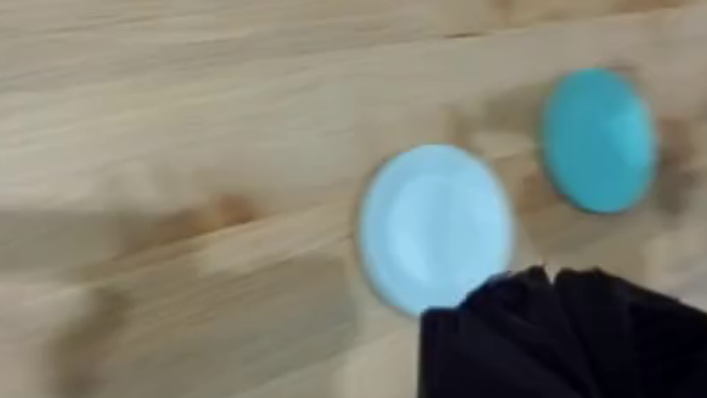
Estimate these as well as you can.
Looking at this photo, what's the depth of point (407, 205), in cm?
41.3
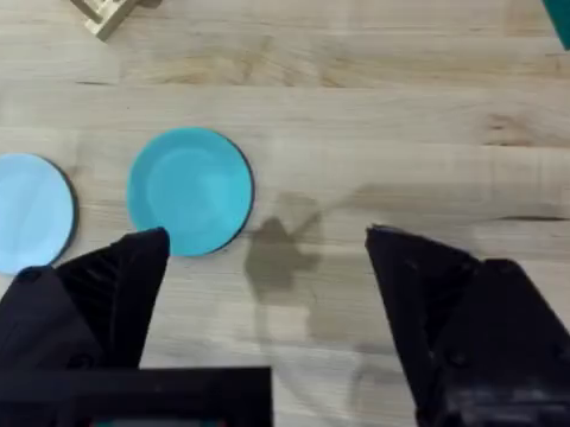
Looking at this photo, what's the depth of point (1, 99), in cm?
41.0
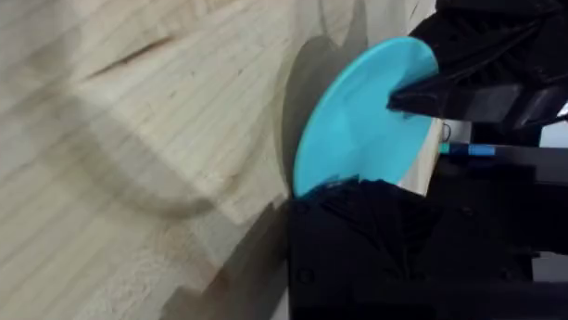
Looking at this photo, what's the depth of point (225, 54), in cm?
12.2
